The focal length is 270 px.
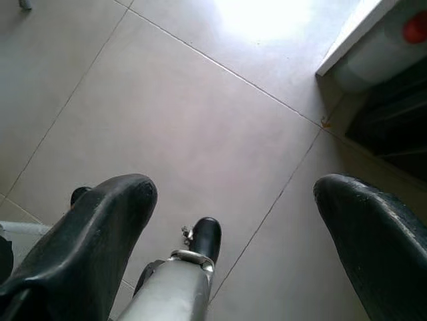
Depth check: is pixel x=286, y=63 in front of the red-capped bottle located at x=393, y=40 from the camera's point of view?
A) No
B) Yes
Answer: A
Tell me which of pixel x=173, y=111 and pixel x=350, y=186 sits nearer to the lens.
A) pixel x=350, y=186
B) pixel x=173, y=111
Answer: A
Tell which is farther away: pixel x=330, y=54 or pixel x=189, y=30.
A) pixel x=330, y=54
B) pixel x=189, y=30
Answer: B
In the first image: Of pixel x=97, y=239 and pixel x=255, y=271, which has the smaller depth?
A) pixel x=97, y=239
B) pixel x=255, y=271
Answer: A
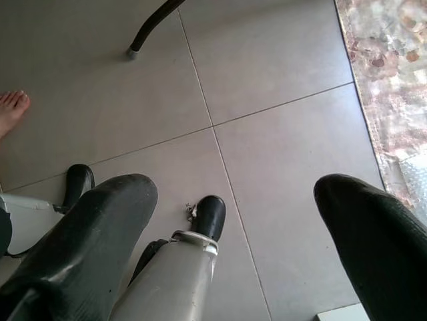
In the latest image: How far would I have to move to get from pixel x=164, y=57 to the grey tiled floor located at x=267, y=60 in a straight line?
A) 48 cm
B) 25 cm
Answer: B
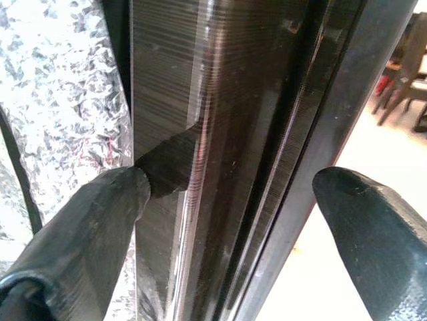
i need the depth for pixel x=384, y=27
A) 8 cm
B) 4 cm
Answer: A
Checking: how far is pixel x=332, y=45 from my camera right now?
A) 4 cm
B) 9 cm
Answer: B
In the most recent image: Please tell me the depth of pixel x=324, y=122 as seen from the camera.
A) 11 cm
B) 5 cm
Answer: A
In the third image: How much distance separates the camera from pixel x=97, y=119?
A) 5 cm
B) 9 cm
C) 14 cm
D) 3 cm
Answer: B
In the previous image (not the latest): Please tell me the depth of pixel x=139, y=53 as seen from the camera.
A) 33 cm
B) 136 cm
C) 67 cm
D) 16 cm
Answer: C
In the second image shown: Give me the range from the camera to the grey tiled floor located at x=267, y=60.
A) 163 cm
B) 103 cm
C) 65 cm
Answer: C
